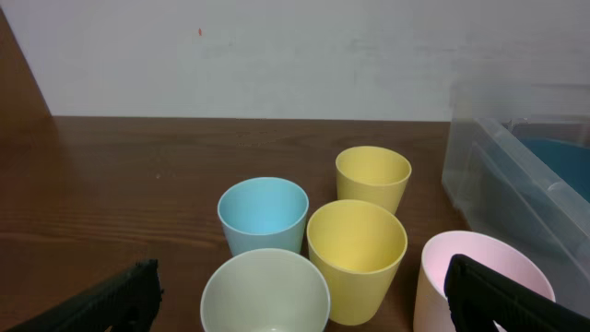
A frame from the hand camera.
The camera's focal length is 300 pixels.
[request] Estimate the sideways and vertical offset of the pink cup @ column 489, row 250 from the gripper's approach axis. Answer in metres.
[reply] 0.143 m to the right / 0.081 m down
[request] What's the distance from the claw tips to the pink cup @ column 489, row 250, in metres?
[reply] approx. 0.193 m
